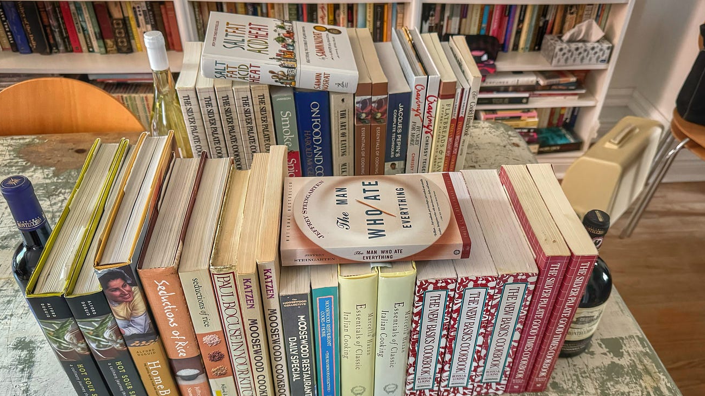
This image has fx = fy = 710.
> Tell me how far into the scene the dark wine bottle located at <592, 290> sits, measured from the camera. Answer in cm. Roughly is fine. Number only.
113
